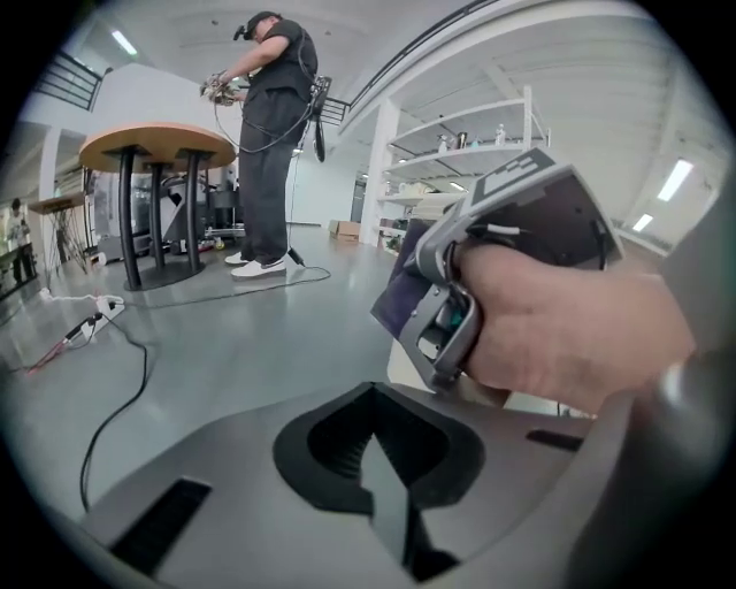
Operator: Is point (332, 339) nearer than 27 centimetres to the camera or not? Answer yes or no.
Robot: no
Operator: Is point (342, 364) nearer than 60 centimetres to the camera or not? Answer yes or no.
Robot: yes
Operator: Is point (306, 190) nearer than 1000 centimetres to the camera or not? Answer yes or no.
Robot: yes
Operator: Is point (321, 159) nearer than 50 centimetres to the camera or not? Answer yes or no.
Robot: no
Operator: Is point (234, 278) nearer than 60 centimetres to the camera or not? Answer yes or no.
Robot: no
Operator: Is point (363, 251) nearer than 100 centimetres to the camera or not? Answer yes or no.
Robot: no
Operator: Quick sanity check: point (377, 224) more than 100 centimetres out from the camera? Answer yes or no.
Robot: yes
